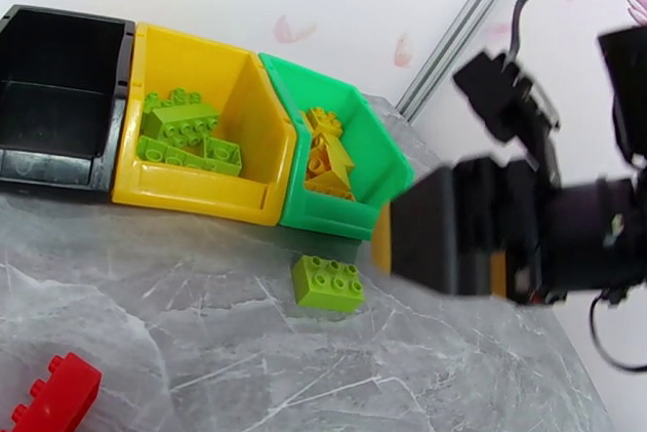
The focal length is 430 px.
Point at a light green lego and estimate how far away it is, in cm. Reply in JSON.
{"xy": [326, 283], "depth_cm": 30.7}
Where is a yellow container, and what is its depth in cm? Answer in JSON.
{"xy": [170, 61], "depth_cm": 35.9}
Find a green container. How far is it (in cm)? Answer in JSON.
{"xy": [380, 175], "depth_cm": 38.2}
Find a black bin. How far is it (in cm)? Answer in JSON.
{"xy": [39, 97], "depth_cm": 32.7}
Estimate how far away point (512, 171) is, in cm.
17.3
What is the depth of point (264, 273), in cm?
31.5
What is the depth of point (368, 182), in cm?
39.5
